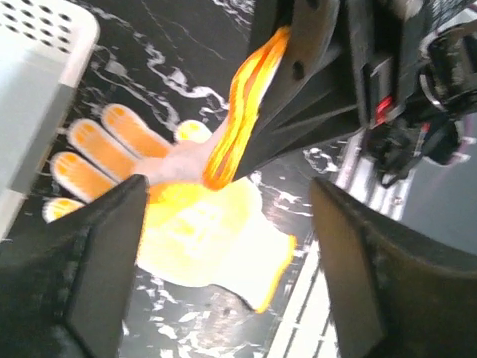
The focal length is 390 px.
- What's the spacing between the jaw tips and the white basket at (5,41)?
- 30.0cm, roughly.
